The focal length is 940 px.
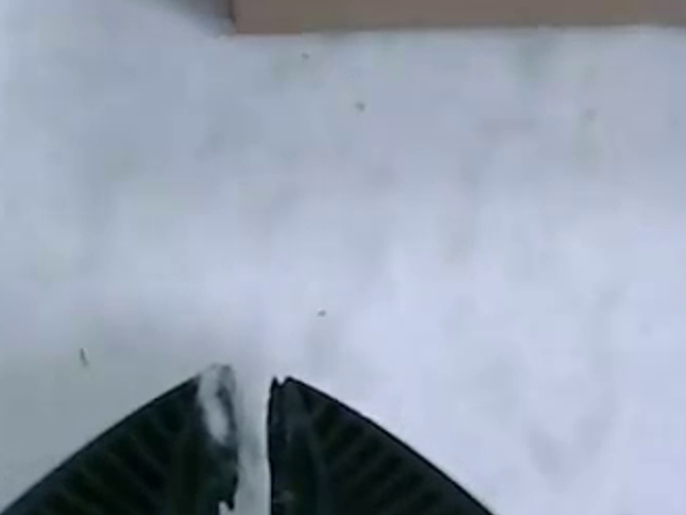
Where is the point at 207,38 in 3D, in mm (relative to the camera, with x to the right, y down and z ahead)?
(-21, -34, 147)

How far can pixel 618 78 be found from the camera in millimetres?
152

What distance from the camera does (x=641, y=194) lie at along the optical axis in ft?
0.49

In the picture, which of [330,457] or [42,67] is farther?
[42,67]

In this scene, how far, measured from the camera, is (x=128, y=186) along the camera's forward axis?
0.469 feet

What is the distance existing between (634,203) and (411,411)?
0.05 m

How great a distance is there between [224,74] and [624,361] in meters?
0.08

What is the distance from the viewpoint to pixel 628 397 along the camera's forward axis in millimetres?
146

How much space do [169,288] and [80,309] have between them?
0.54 inches

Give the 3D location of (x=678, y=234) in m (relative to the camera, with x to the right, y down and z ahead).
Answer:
(0.053, -0.004, 0.150)

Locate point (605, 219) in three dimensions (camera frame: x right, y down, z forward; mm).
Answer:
(41, -6, 149)

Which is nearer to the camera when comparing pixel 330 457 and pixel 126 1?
pixel 330 457

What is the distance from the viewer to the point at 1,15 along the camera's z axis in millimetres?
145

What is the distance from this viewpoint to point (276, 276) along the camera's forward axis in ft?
0.47

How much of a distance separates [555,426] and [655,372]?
0.02 metres

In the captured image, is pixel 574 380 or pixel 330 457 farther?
pixel 574 380

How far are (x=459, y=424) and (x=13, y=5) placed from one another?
0.308 feet

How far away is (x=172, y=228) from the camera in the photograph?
5.61 inches

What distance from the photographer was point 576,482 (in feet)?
0.47

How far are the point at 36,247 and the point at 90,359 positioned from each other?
1.9 cm

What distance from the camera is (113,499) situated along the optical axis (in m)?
0.10
